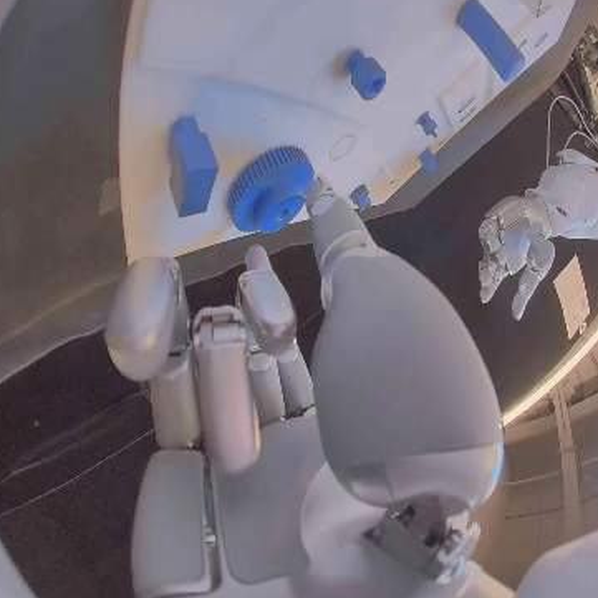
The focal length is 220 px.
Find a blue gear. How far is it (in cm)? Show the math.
Position in the image: (270, 191)
Edges: (233, 219), (308, 163)
Size in pixels = √((308 − 233)² + (219 − 163)²) = 94 px
Real size ≈ 5.2 cm
Distance = focal length × real size / size in pixels = 220 × 5.2 / 94 = 12.2 cm
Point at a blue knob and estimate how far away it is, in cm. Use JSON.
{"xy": [366, 75], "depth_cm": 6.6}
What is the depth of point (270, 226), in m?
0.14
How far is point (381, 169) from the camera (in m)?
0.25
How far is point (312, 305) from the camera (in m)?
0.90
